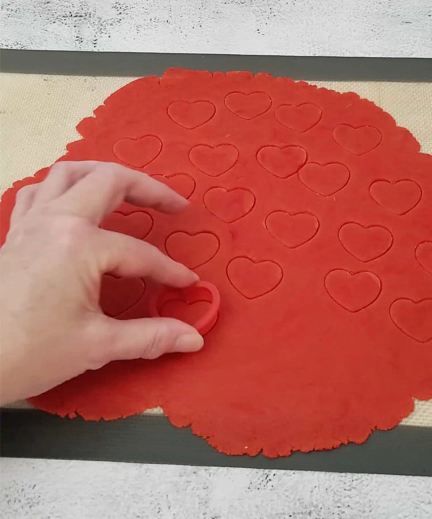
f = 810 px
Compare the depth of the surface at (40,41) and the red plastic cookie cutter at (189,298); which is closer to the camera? The red plastic cookie cutter at (189,298)
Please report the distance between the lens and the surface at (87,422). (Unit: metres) 0.452 m
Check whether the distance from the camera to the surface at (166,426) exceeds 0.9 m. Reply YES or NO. NO
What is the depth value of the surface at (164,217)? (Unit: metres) 0.505 m
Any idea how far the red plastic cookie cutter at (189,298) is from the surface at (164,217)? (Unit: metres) 0.059 m
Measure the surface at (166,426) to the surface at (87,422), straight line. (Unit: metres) 0.044 m
